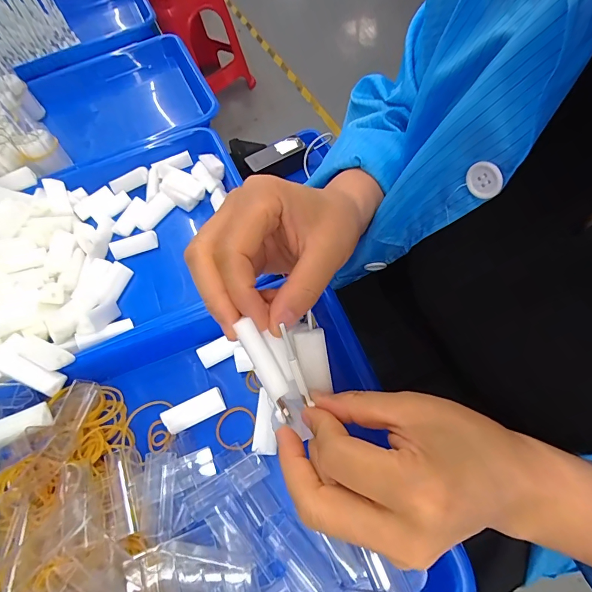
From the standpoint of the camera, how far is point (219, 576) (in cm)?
22.5

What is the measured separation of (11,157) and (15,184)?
0.032 meters

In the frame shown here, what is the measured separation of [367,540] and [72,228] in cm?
39.0

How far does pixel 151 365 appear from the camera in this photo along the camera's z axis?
1.035 ft

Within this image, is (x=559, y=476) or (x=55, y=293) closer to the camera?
(x=559, y=476)

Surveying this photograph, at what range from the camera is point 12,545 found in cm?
24.6

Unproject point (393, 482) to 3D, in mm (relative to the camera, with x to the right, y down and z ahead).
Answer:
(37, 72, 143)

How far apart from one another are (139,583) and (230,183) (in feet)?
1.173

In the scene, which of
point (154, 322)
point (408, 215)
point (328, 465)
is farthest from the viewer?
point (154, 322)

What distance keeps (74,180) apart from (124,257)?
0.127 metres

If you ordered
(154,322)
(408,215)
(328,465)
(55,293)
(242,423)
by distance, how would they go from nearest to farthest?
1. (328,465)
2. (408,215)
3. (242,423)
4. (154,322)
5. (55,293)

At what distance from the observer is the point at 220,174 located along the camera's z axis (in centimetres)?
40.3

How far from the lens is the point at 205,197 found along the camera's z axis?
0.413 metres

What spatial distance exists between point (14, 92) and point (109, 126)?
124mm

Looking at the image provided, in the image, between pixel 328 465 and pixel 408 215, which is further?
pixel 408 215

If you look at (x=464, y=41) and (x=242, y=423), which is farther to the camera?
(x=242, y=423)

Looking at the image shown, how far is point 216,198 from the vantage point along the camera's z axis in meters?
0.408

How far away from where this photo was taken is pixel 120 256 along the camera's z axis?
0.381 meters

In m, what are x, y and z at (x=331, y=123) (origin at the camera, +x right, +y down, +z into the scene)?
(0.164, -0.795, 1.709)

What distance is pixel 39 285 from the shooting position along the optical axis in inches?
13.63

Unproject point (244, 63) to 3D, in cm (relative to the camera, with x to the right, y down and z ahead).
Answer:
(-25.4, -114.1, 182.2)

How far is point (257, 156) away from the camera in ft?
2.534

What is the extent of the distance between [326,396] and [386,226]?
0.426 feet
